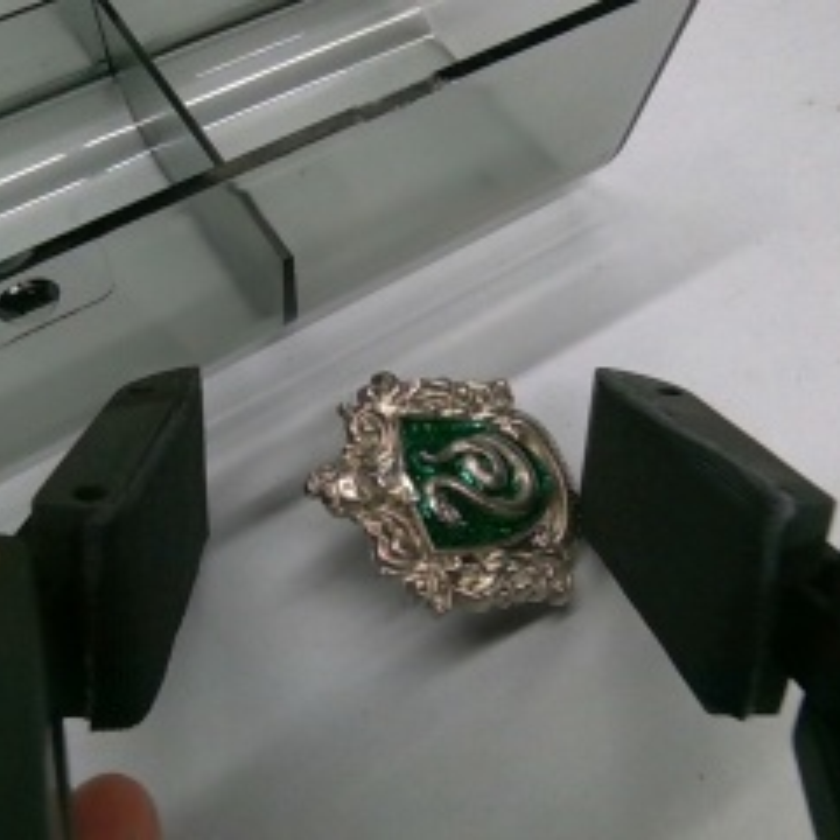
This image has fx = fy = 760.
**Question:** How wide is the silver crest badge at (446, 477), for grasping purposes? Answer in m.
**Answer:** Roughly 0.035 m

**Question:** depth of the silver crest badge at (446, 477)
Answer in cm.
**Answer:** Roughly 9.9 cm

